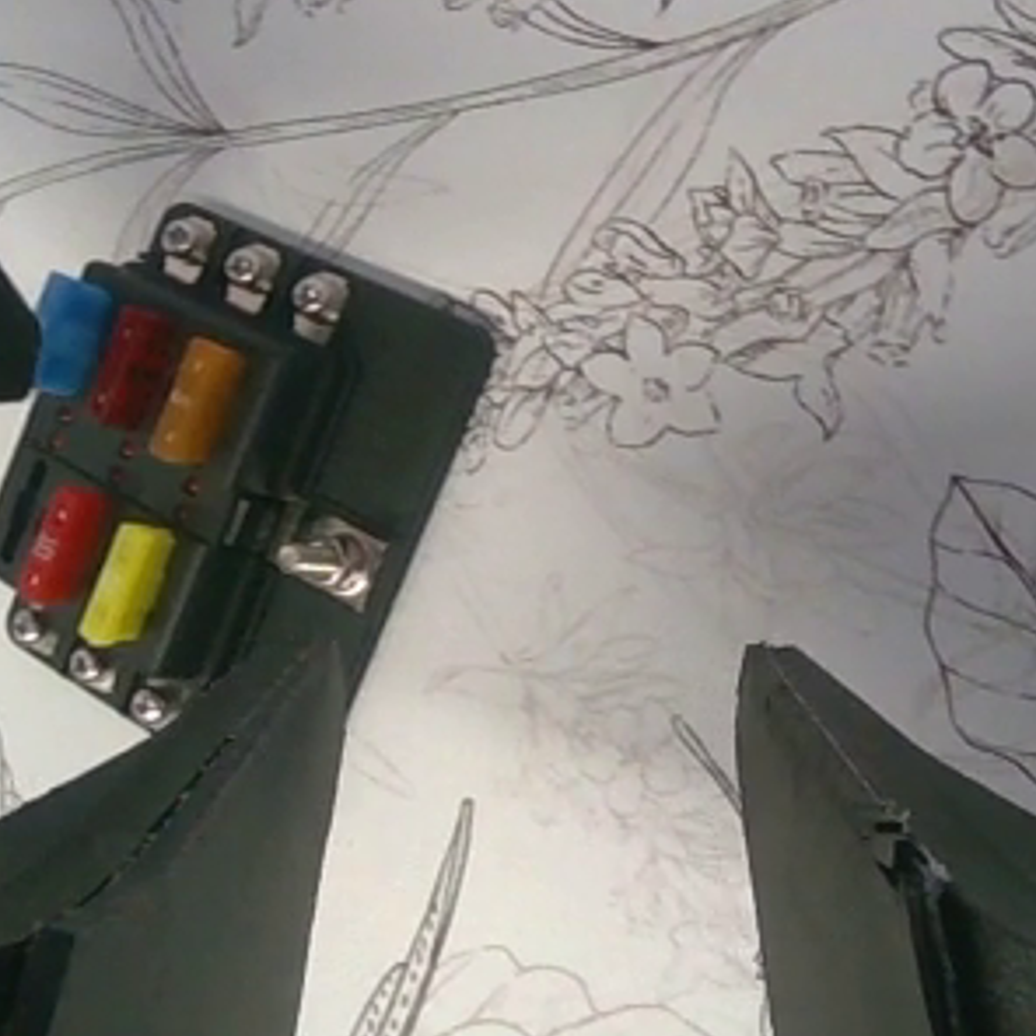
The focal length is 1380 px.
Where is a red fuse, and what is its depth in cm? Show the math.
Location: (61, 561)
Edge pixels: (43, 605), (87, 487)
Span in pixels = √((87 − 43)² + (605 − 487)²) = 126 px
Physical span ≈ 2.0 cm
Distance = focal length × physical span ÷ span in pixels = 1380 × 2.0 ÷ 126 = 21.9 cm
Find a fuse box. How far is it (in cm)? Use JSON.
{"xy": [246, 421], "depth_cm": 21.1}
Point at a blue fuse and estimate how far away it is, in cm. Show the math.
Location: (75, 309)
Edge pixels: (47, 394), (85, 282)
Span in pixels = √((85 − 47)² + (394 − 282)²) = 118 px
Physical span ≈ 1.9 cm
Distance = focal length × physical span ÷ span in pixels = 1380 × 1.9 ÷ 118 = 22.2 cm
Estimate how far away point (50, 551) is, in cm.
21.4
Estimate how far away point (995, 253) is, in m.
0.188
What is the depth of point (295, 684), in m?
0.125
